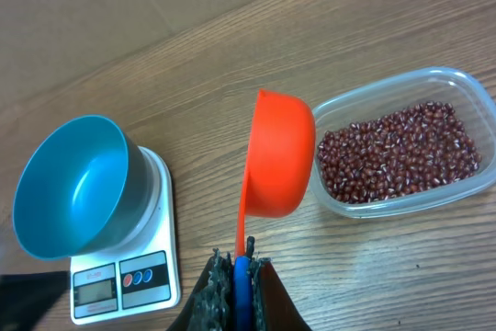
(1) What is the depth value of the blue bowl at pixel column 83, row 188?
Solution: 405 mm, roughly.
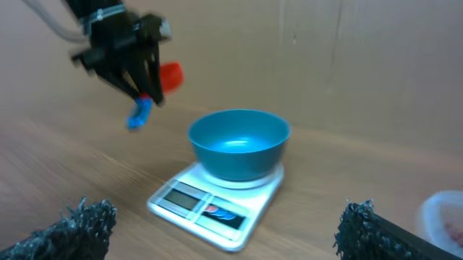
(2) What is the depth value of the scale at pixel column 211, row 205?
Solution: 343 mm, roughly.
